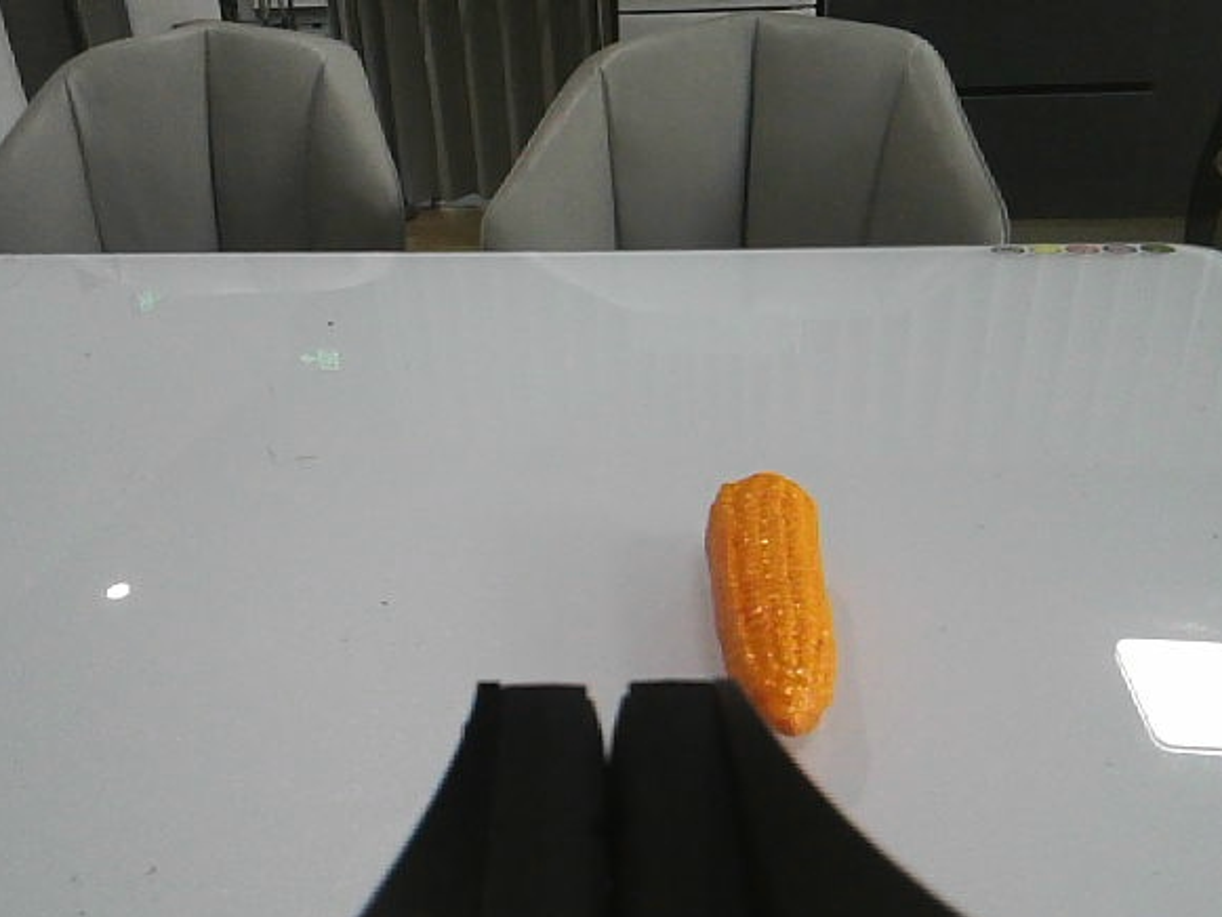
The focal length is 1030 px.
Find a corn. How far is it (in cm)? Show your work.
Pixel: (762, 541)
Edge pixels: (716, 612), (827, 597)
Span in pixels = sqrt((827 - 716)^2 + (612 - 597)^2) = 112 px
Real span ≈ 4.1 cm
Distance from the camera = focal length * real span / span in pixels = 1030 * 4.1 / 112 = 37.7 cm
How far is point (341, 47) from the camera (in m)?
1.187
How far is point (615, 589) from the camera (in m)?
0.443
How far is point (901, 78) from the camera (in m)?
0.952
